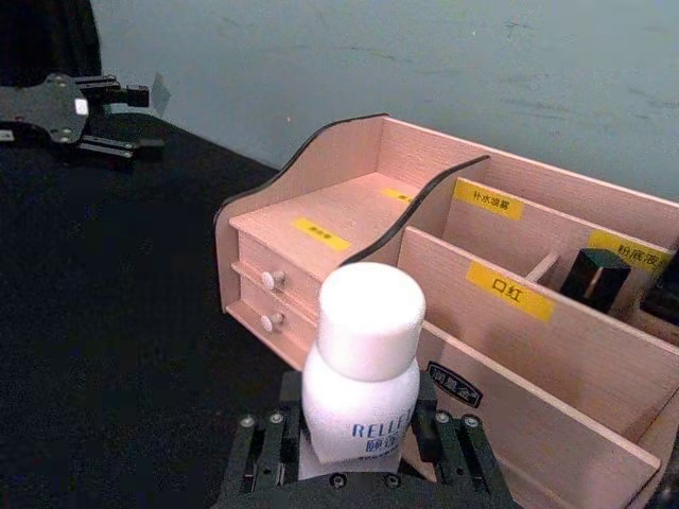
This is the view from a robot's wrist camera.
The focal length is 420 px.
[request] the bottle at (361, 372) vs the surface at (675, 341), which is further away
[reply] It's the surface at (675, 341).
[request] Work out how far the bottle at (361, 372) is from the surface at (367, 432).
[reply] The distance is about 2.2 cm.
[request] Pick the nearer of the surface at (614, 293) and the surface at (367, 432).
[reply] Going with the surface at (367, 432).
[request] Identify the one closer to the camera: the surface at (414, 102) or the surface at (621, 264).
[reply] Should be the surface at (621, 264).
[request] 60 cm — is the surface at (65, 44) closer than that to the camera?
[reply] No.
